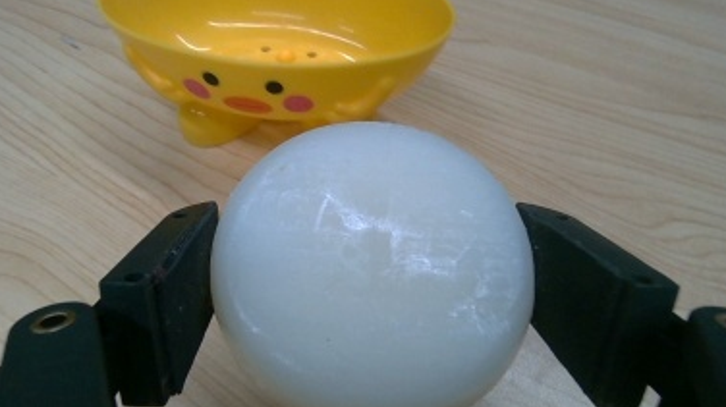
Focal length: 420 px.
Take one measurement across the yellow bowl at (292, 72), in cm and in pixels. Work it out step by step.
Physical span ≈ 10.1 cm
Edge pixels: (132, 64), (427, 64)
Apparent span = 427 - 132 = 295 px
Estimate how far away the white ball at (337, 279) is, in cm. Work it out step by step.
Physical span ≈ 6.2 cm
Edge pixels: (213, 279), (531, 279)
Apparent span = 531 - 213 = 318 px
Depth = focal length × physical span / apparent span = 420 × 6.2 / 318 = 8.2 cm
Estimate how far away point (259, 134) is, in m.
0.187
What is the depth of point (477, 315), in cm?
7.5
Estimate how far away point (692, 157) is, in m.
0.179
